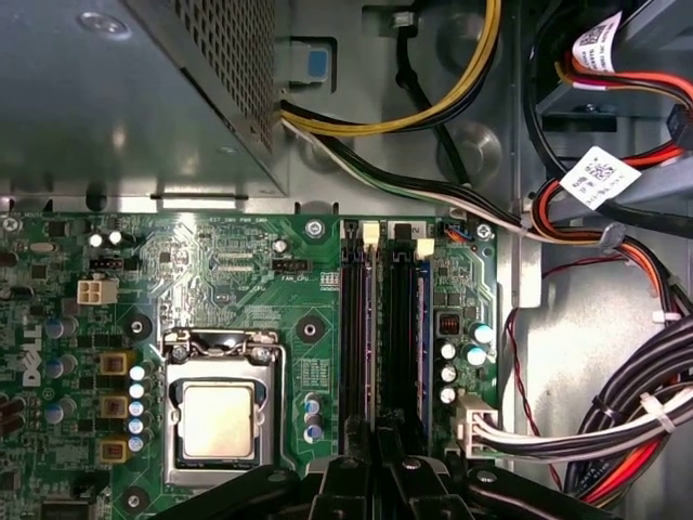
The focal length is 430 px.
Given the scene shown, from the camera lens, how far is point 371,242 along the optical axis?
172 mm

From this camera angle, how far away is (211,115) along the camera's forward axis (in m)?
0.092

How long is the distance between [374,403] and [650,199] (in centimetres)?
11.4

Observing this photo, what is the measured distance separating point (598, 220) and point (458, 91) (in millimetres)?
79

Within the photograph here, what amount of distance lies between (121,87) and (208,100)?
0.61 inches

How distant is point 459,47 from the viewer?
198 mm

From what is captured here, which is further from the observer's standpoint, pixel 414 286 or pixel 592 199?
pixel 414 286

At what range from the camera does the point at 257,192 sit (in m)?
0.181

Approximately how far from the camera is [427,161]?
19.6 cm

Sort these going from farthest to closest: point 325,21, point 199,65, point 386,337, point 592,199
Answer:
point 325,21 → point 386,337 → point 592,199 → point 199,65

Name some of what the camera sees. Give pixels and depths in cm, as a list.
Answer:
- green motherboard (250,282): 18.5 cm
- processor (217,417): 17.9 cm

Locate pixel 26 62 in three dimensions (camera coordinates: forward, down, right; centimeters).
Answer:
(6.8, -3.3, -5.1)

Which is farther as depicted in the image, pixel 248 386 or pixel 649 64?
pixel 248 386

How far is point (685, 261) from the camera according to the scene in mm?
203

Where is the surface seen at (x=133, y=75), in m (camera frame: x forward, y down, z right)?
(0.072, -0.032, -0.036)

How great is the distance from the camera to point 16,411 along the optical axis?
7.22 inches

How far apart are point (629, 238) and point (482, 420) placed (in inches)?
3.42

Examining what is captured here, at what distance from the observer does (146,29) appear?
5.9cm
